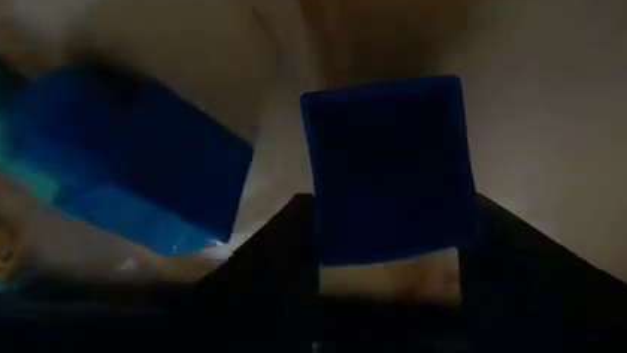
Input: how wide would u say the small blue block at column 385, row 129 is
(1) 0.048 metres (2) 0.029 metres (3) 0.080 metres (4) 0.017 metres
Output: (2)
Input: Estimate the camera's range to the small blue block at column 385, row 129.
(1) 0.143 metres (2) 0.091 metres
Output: (2)
